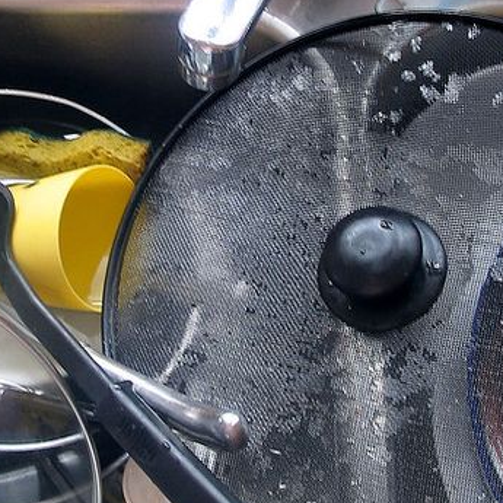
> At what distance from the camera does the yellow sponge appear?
Approximately 91 centimeters.
